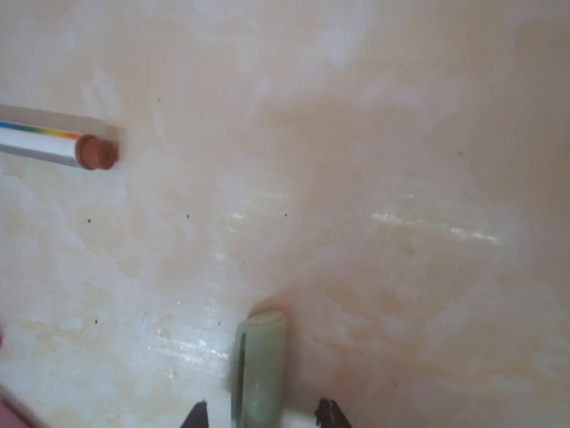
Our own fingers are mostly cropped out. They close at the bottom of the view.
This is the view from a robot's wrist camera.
gripper tip distance to the sage green cap located at (259, 363)	1.7 centimeters
